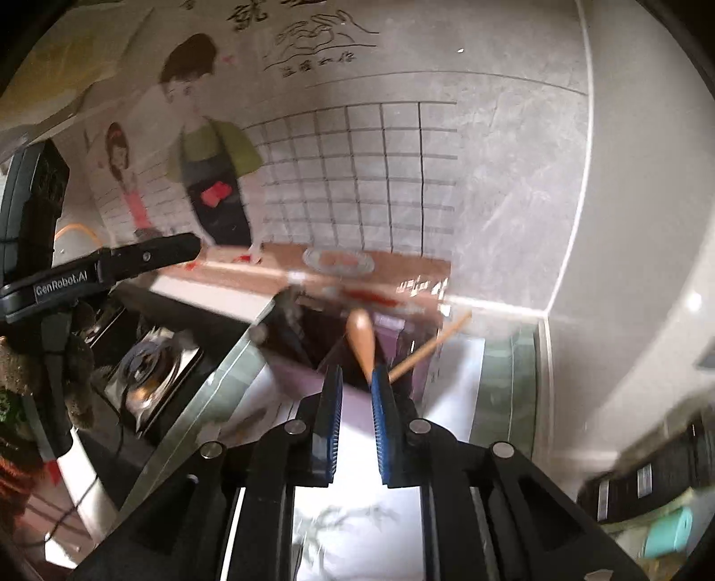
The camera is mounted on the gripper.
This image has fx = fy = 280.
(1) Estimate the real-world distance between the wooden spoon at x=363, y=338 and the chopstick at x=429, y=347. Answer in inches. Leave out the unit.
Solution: 2.8
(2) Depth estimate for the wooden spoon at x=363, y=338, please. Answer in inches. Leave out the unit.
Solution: 11.1
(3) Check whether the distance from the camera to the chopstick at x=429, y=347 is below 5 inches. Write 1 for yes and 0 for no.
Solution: 0
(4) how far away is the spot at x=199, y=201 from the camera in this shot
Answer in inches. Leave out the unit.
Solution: 17.3
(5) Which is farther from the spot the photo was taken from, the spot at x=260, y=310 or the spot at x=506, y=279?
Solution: spot at x=260, y=310
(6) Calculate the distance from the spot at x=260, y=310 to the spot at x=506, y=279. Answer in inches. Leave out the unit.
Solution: 16.3
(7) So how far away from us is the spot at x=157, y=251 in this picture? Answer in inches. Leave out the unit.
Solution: 5.1
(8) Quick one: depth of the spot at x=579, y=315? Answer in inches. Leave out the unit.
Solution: 8.2
